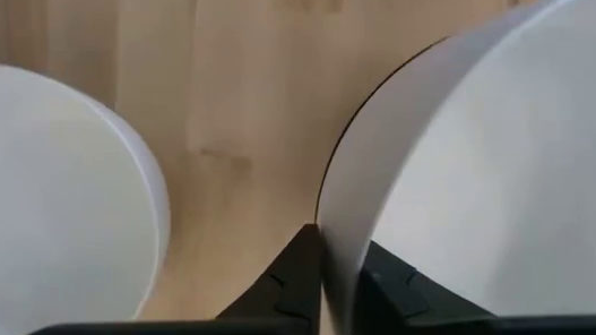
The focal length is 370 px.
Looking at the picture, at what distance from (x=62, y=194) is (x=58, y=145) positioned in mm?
32

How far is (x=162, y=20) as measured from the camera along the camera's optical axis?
0.735ft

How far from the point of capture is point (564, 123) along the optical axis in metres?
0.12

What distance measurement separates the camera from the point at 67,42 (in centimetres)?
22.7

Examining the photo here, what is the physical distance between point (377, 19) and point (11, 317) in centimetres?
28.0

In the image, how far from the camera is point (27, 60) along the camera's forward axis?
22.9cm

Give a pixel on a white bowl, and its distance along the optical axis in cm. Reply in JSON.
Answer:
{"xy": [507, 169], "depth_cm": 13.2}

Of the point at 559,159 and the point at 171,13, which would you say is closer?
the point at 559,159

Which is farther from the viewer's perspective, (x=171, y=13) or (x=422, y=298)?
(x=171, y=13)

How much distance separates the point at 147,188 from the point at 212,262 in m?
0.08

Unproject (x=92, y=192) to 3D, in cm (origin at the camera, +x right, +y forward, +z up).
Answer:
(-13.2, 23.6, -1.6)

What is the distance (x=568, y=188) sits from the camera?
132mm

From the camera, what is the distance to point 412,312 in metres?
0.06

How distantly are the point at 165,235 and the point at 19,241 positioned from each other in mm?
107

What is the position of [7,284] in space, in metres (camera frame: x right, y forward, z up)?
(-0.181, 0.227, -0.073)

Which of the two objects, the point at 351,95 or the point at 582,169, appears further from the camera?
the point at 351,95

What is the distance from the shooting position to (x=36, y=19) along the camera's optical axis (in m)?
0.23

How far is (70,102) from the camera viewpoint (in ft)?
0.64
